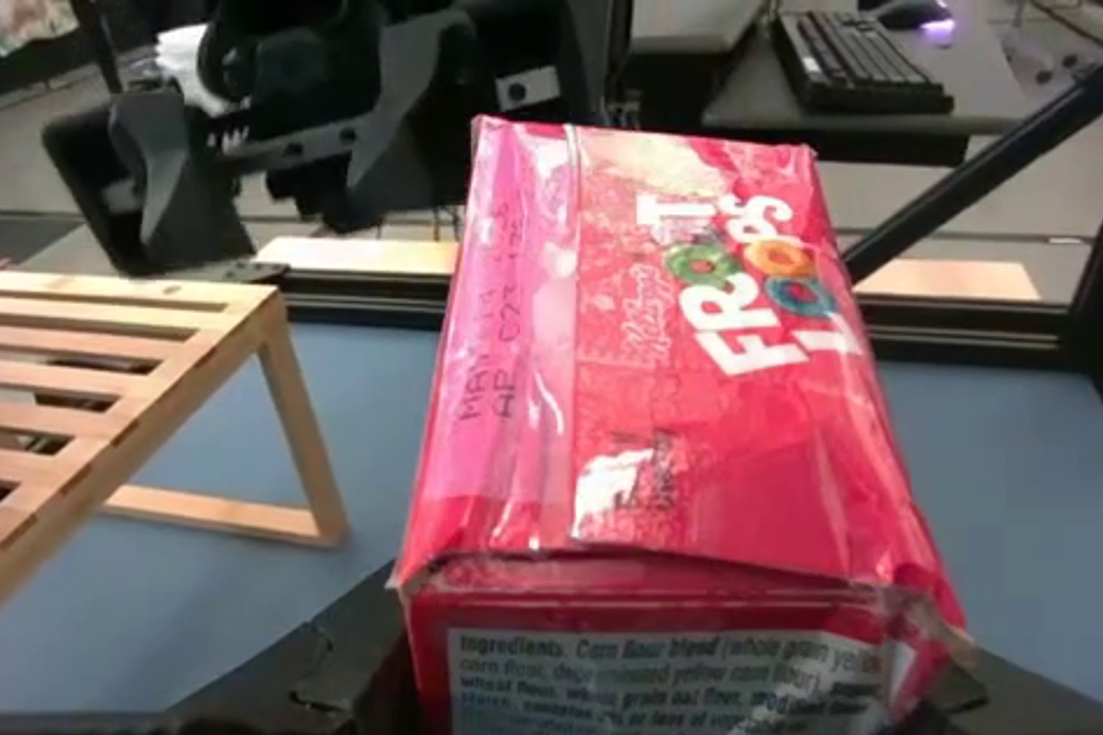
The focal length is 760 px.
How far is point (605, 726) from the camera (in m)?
0.07
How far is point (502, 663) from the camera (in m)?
0.06
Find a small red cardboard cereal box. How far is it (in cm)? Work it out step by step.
Location: (684, 614)
Opposite edges: (418, 479), (905, 479)
Apparent size = 905 - 418 = 487 px
Actual size ~ 3.9 cm
Distance from the camera = focal length * actual size / apparent size = 760 * 3.9 / 487 = 6.1 cm
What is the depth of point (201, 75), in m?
0.25
